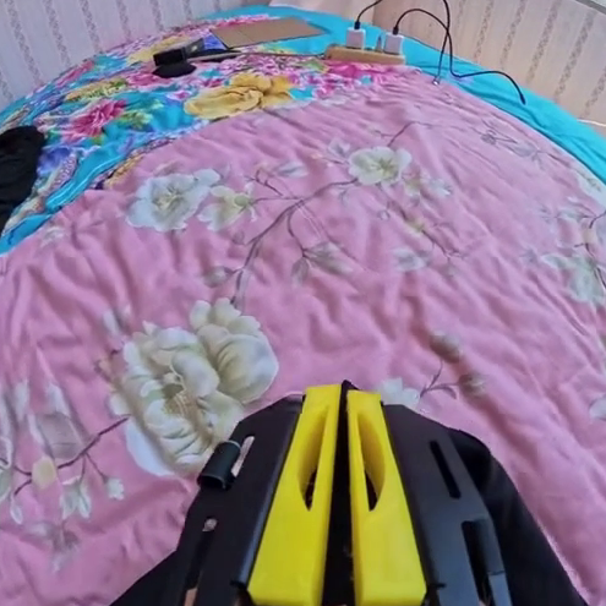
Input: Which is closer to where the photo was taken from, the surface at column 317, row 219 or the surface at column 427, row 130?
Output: The surface at column 317, row 219.
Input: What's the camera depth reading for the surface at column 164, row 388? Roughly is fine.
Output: Roughly 14in.
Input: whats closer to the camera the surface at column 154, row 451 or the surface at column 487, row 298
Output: The surface at column 154, row 451.
